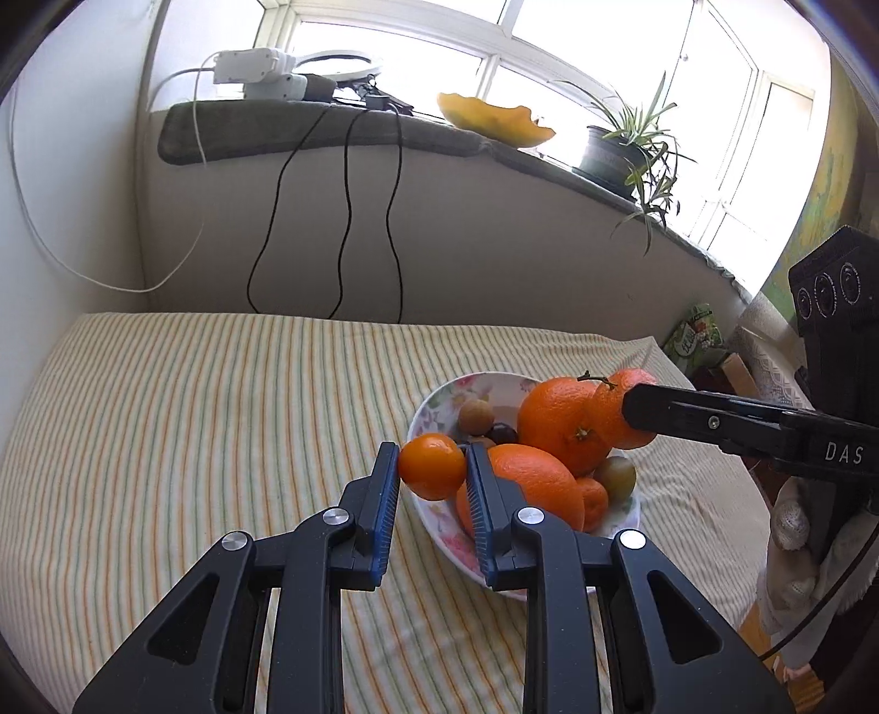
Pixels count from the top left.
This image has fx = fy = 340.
If objects were handed over in order from the top of the image to the bottom, which of the potted plant or the small mandarin at 431,466 would be handed over last?
Options: the small mandarin | the potted plant
Answer: the small mandarin
If the image were flipped horizontally, which would be further left, the round tan fruit at 476,416 or the potted plant?
Options: the potted plant | the round tan fruit
Answer: the potted plant
Moving the potted plant the least distance sideways to touch a side border, which border, left or right, would it touch?
Options: left | right
Answer: right
Along the camera's left-right direction, which way would the small mandarin at 431,466 have to move to get closer to the greenish fruit at 617,476: left or right?
Options: right | left
Answer: right
Of two statements, 'the greenish fruit at 617,476 is left of the centre' and 'the greenish fruit at 617,476 is right of the centre', which is true, the first or the second?
Options: the second | the first
Answer: the second
